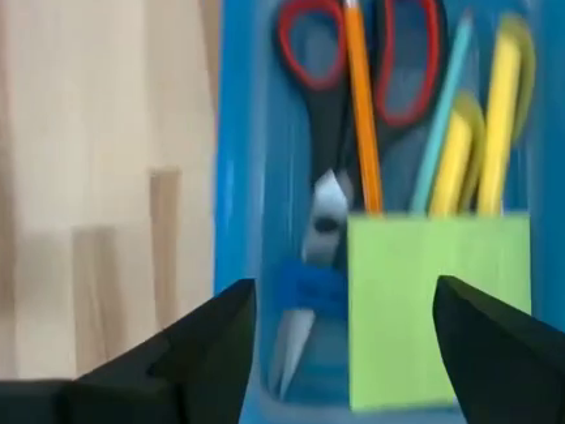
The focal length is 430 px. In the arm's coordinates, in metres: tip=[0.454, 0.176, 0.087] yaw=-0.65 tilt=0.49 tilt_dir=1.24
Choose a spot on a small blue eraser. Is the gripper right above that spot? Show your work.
Small blue eraser: at (304, 286)
Where the gripper would land: (355, 288)
Gap right in the image ≈ -0.022 m
Gap up in the image ≈ -0.001 m
Image right, in the arm's axes = (cos(yaw), sin(yaw)) = (cos(-0.65), sin(-0.65)) = (0.796, -0.605)
Image up, in the arm's axes = (-sin(yaw), cos(yaw)) = (0.605, 0.796)
Move = gap right × image right + gap up × image up = -0.022 × (0.796, -0.605) + (-0.001) × (0.605, 0.796) = (-0.018, 0.013) m
Target = tip + move = (0.454, 0.176) + (-0.018, 0.013) = (0.436, 0.189) m
Length of the move = √((-0.018)² + 0.013²) = 0.022 m
Lined up (within 0.02 m)? 0.022 ≥ 0.02, so no
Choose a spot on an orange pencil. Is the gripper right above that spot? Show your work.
Orange pencil: at (363, 105)
Where the gripper would land: (355, 288)
Gap right in the image ≈ 0.004 m
Gap up in the image ≈ 0.077 m
Image right, in the arm's axes = (cos(yaw), sin(yaw)) = (cos(-0.65), sin(-0.65)) = (0.796, -0.605)
Image up, in the arm's axes = (-sin(yaw), cos(yaw)) = (0.605, 0.796)
Move = gap right × image right + gap up × image up = 0.004 × (0.796, -0.605) + 0.077 × (0.605, 0.796) = (0.050, 0.059) m
Target = tip + move = (0.454, 0.176) + (0.050, 0.059) = (0.504, 0.235) m
Length of the move = √(0.050² + 0.059²) = 0.077 m
Lined up (within 0.02 m)? 0.077 ≥ 0.02, so no
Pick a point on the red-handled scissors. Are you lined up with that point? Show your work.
Red-handled scissors: at (328, 65)
Where the gripper would land: (355, 288)
Gap right in the image ≈ -0.012 m
Gap up in the image ≈ 0.099 m
Image right, in the arm's axes = (cos(yaw), sin(yaw)) = (cos(-0.65), sin(-0.65)) = (0.796, -0.605)
Image up, in the arm's axes = (-sin(yaw), cos(yaw)) = (0.605, 0.796)
Move = gap right × image right + gap up × image up = -0.012 × (0.796, -0.605) + 0.099 × (0.605, 0.796) = (0.050, 0.086) m
Target = tip + move = (0.454, 0.176) + (0.050, 0.086) = (0.504, 0.262) m
Length of the move = √(0.050² + 0.086²) = 0.099 m
Lined up (within 0.02 m)? 0.099 ≥ 0.02, so no
